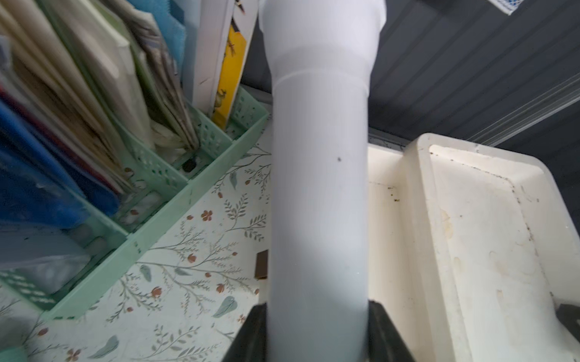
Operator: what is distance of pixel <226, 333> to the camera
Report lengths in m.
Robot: About 0.359 m.
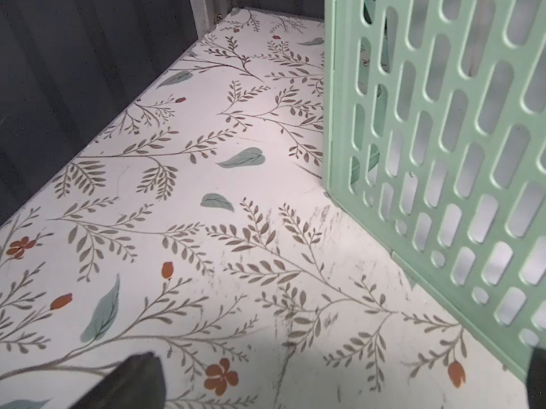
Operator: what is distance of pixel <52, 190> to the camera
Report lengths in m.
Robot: About 0.281 m.
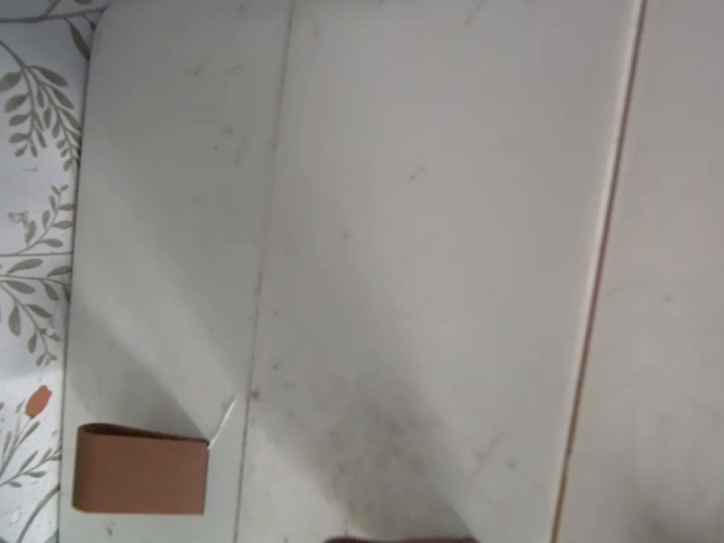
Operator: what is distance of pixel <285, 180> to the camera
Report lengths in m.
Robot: About 0.129 m.
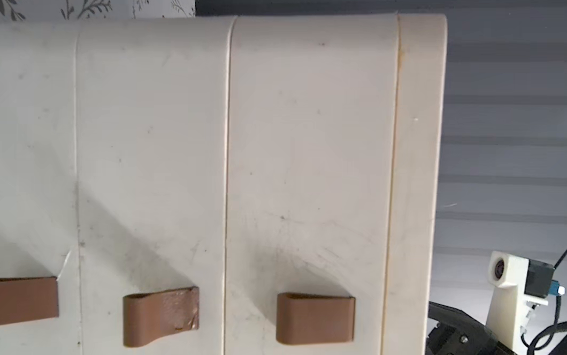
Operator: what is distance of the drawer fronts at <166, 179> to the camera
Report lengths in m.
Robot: About 0.174 m.
